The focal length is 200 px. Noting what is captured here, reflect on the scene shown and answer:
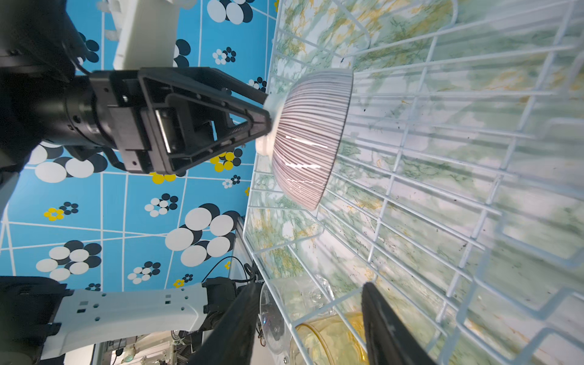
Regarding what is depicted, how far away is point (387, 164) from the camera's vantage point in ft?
0.810

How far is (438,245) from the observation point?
196mm

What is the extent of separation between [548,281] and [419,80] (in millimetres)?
191

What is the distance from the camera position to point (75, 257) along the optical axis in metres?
0.538

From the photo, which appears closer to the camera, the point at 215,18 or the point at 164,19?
the point at 164,19

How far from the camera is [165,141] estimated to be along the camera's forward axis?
0.461ft

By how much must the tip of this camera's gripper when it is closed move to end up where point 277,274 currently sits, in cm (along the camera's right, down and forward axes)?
(-7.1, 15.9, 37.0)

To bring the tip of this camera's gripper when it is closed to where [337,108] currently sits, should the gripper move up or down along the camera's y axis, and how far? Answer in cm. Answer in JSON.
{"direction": "up", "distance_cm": 9.0}

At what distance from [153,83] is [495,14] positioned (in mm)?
268

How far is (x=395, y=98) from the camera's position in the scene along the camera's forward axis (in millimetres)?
244

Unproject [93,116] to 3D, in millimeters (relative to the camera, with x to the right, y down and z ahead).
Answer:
(-166, -43, 156)

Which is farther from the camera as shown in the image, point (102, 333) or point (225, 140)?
point (102, 333)

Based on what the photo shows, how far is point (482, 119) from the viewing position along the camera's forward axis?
0.174 meters

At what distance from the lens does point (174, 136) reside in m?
0.145

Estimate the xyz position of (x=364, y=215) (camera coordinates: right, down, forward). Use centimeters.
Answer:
(7.3, 4.8, 27.1)

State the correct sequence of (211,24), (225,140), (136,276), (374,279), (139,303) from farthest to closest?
1. (136,276)
2. (211,24)
3. (139,303)
4. (374,279)
5. (225,140)

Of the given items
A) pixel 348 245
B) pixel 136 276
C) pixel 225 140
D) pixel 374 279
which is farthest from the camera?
pixel 136 276

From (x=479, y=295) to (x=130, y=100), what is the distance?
0.296 m

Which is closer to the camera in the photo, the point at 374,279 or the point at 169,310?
the point at 374,279

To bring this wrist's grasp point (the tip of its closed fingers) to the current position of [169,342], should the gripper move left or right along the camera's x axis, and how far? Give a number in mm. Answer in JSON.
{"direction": "left", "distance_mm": 41}

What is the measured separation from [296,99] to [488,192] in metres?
0.170

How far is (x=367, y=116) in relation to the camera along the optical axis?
27.7 cm

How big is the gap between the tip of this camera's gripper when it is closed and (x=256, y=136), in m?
0.105

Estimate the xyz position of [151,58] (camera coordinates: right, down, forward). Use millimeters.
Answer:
(-121, -85, 155)

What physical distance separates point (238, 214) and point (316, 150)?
2.250ft

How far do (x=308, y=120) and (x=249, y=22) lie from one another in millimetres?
631

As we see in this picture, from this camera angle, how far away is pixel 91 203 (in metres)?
0.523
